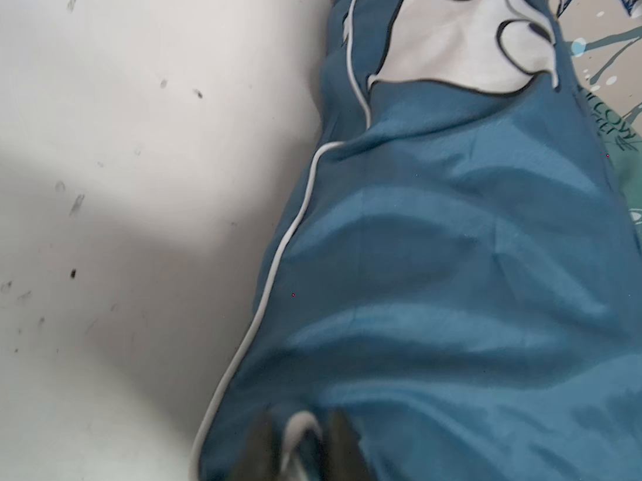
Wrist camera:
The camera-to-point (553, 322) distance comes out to 171 mm.
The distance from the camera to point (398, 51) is 241 mm.
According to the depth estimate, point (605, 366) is 172 mm from the camera.
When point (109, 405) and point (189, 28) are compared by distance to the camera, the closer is point (109, 405).
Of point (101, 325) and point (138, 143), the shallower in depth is point (101, 325).
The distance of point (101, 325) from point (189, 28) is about 198 mm.
